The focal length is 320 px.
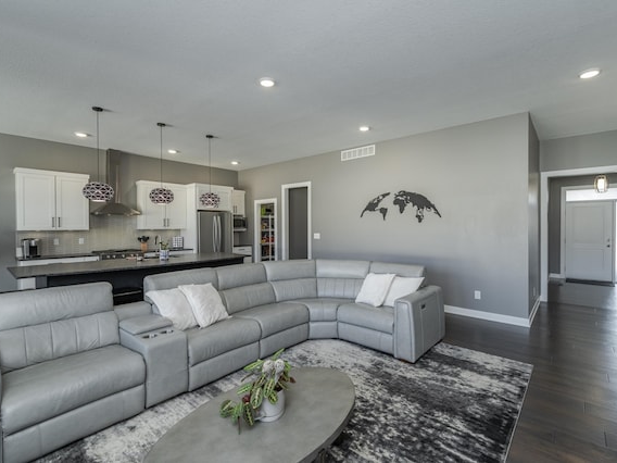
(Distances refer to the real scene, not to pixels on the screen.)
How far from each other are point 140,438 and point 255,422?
0.99m

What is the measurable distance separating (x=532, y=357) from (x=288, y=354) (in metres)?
2.62

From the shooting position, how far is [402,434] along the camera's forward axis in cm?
212

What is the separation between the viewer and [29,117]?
450 centimetres

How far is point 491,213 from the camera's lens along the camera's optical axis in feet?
14.9

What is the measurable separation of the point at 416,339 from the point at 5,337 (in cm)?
342

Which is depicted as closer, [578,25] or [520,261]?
[578,25]

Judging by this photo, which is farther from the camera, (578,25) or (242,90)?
(242,90)

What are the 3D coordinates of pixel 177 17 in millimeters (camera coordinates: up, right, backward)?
(1562, -956, -2325)

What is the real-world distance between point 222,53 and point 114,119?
2.62 m

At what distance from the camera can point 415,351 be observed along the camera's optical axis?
3195mm

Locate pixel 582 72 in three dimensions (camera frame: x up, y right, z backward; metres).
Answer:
(1.59, 2.74, -3.10)

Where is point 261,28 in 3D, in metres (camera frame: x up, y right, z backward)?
(1.57, -0.36, -2.45)

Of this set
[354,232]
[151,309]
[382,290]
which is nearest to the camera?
[151,309]

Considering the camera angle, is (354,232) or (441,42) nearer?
(441,42)

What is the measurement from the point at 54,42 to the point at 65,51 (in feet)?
0.44

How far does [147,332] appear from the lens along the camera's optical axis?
2.64 metres

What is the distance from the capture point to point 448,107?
4.03 m

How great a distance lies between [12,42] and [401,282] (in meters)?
4.36

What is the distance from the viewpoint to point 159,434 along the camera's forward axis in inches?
85.5

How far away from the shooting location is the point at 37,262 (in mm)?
5270

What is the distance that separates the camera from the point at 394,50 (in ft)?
8.96

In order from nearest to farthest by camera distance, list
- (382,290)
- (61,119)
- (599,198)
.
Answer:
(382,290) < (61,119) < (599,198)
